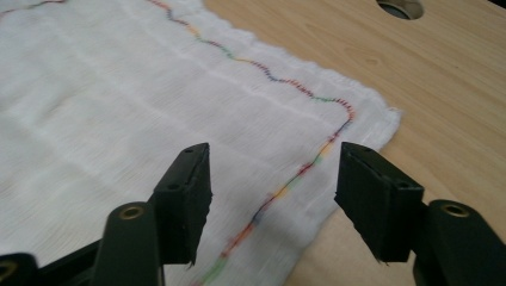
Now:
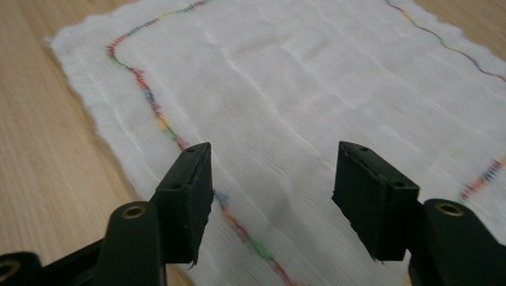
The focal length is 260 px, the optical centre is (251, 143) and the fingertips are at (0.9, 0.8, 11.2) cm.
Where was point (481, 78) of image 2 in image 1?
[270, 88]
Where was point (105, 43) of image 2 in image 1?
out of view
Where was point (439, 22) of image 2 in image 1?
[232, 28]
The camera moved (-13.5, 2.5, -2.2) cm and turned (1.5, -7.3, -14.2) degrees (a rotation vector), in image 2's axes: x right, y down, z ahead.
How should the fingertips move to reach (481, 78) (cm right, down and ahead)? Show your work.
Same point in image 1: (270, 88)
Lens distortion: small
Corrected for the turn = (270, 88) rotated by (-1.5, 7.3, 14.2) degrees = (316, 105)
Disparity in x = 316 - 481 = -165 px
Pixels from centre = 316 - 251 = 65 px
Depth = (focal length * move right - pixels from centre * move ahead) / disparity = (260 * (-13.5) - 65 * (-2.2)) / (-165) = (-3510 - (-143)) / (-165) = -3367 / (-165) = 20.4 cm
Right of the camera: about 18.2 cm
Down from the camera: about -5.2 cm
From the fingertips = (right, down, depth) - fingertips = (18.2, -5.2, 20.4) - (0.9, 0.8, 11.2) = (17.3, -6.0, 9.2) cm
Between the fingers? no
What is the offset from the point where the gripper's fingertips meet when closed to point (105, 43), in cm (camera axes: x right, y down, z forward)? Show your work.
Same point in image 1: out of view, so can't triangulate
Depth: about 16.7 cm
Right of the camera = (x - centre x) * depth / focal length = (105 - 251) * 16.7 / 260 = -9.4 cm
Down from the camera = (y - centre y) * depth / focal length = (43 - 143) * 16.7 / 260 = -6.4 cm
From the fingertips = (right, down, depth) - fingertips = (-9.4, -6.4, 16.7) - (0.9, 0.8, 11.2) = (-10.3, -7.2, 5.5) cm
Between the fingers? no
